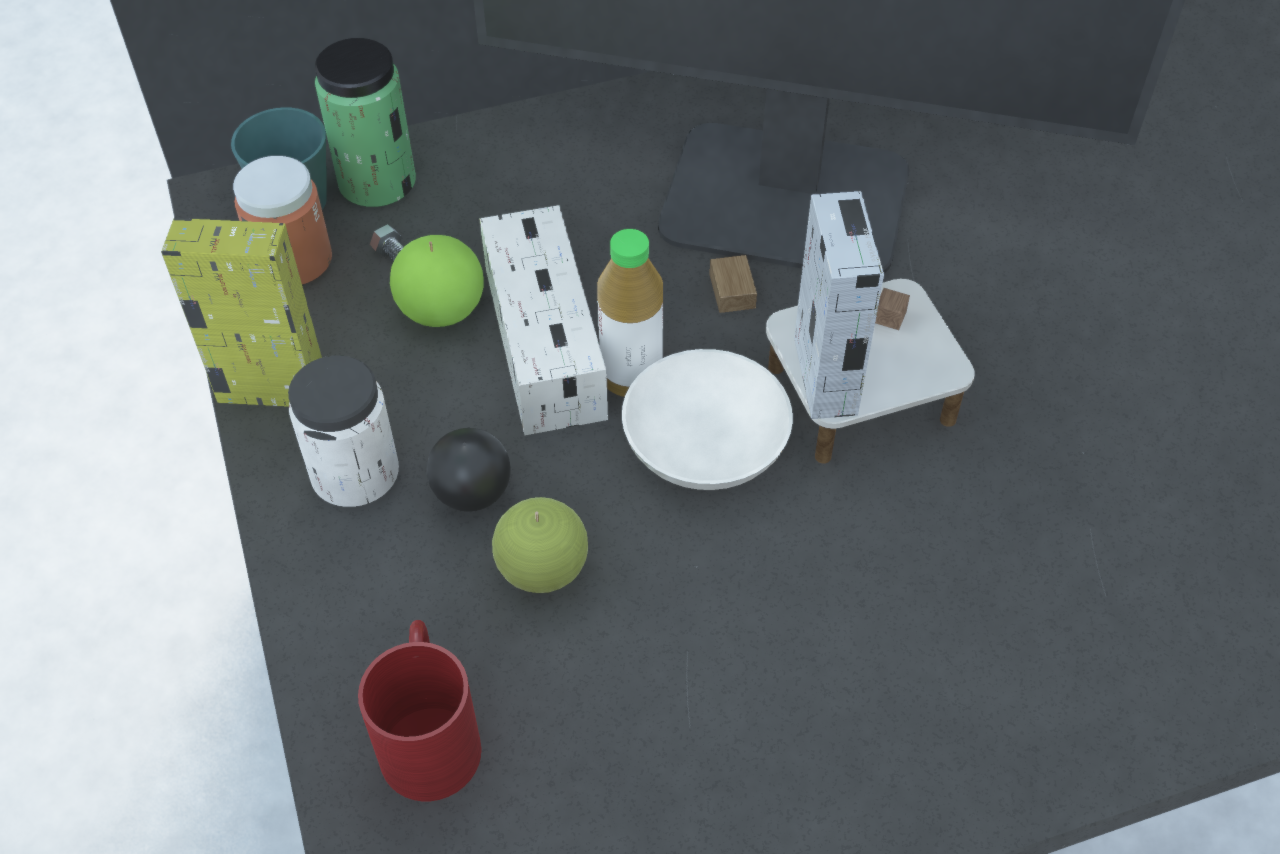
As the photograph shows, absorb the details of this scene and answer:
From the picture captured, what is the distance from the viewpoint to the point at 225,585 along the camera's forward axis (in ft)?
6.932

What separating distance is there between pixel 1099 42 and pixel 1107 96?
5.5cm

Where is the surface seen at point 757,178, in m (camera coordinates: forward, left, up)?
(1.404, -0.113, 0.238)

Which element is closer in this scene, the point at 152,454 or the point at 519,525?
the point at 519,525

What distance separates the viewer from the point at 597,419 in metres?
1.235

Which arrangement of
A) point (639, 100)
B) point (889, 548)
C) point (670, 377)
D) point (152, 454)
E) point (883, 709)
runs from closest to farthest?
point (883, 709)
point (889, 548)
point (670, 377)
point (639, 100)
point (152, 454)

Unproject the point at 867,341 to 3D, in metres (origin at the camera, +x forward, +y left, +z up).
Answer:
(1.091, -0.170, 0.064)

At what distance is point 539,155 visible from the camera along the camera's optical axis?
1439 millimetres

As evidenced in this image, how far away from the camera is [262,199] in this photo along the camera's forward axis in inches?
49.48

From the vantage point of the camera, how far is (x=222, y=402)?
4.104ft

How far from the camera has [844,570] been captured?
114.8 cm

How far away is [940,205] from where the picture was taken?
4.575ft

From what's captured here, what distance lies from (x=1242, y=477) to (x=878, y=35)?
1.549 feet

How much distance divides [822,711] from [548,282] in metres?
0.428

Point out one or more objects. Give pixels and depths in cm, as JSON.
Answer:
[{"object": "box", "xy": [242, 306], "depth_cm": 114.9}]

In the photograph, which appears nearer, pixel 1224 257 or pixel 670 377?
pixel 670 377

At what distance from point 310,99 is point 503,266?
505 mm

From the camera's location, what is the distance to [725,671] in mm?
1095
